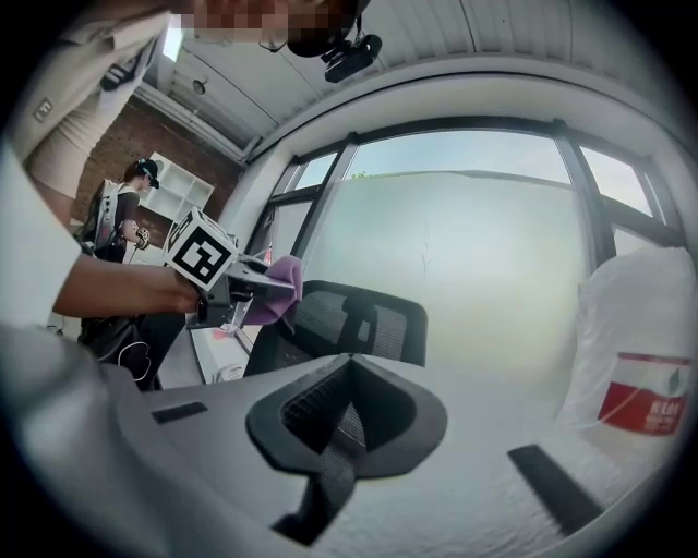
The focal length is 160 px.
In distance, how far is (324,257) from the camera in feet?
3.627

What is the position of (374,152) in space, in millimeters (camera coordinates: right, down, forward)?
(193, -1044, 1212)

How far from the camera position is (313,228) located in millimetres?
1149

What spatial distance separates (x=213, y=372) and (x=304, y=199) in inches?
61.12

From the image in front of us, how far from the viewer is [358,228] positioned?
40.26 inches

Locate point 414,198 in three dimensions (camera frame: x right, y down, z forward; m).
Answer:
(0.364, -0.435, 0.870)

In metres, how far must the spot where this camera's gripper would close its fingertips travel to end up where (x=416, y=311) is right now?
0.192

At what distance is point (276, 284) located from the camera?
9.80 inches

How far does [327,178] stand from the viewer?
3.866 ft

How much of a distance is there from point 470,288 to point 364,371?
73.0 cm

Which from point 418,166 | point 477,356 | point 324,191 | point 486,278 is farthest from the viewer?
point 324,191

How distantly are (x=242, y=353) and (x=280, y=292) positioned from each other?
1.287 m

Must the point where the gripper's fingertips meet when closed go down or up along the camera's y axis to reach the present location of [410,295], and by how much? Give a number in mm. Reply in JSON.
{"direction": "down", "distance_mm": 51}

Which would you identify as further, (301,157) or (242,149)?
(242,149)

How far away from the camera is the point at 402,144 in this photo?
1077mm

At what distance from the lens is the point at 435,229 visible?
30.20 inches

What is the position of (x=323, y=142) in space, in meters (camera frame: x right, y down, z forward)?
(-0.311, -1.435, 1.496)

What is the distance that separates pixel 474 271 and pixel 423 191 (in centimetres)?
53.8

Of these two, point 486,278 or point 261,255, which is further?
point 261,255

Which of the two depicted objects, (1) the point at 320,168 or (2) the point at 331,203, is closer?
(2) the point at 331,203

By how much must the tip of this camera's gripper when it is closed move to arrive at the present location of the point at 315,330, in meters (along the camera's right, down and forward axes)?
(-0.071, 0.069, 0.231)

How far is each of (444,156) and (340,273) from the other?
3.408ft

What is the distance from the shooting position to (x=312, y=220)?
3.709 feet

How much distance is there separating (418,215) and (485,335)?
0.669m

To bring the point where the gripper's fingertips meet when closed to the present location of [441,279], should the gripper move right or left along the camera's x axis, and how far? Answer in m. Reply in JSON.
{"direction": "right", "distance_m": 0.414}

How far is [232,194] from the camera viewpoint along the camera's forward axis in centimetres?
203.5

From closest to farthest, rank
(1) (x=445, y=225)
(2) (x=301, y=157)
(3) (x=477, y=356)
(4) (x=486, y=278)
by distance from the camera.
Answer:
(3) (x=477, y=356) → (4) (x=486, y=278) → (1) (x=445, y=225) → (2) (x=301, y=157)
